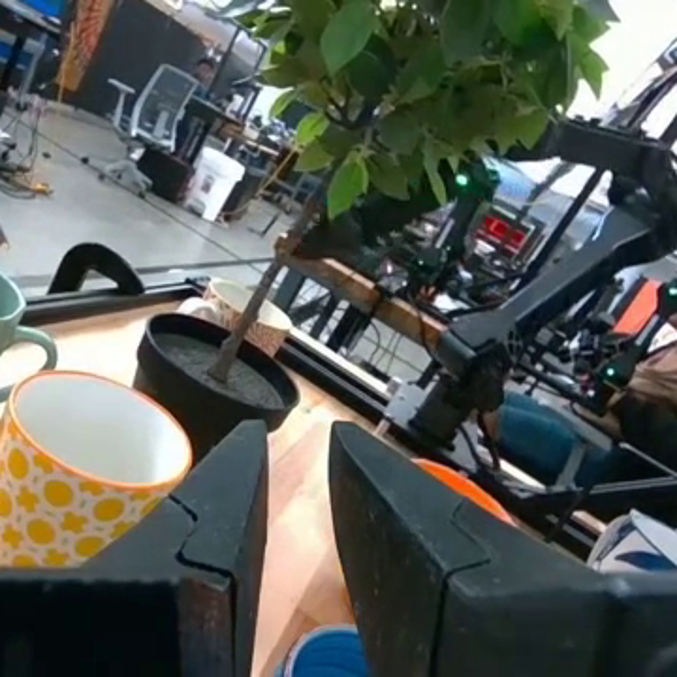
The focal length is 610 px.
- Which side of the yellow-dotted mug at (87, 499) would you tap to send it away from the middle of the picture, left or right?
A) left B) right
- B
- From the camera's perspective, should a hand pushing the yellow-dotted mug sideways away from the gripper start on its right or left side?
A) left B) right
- B
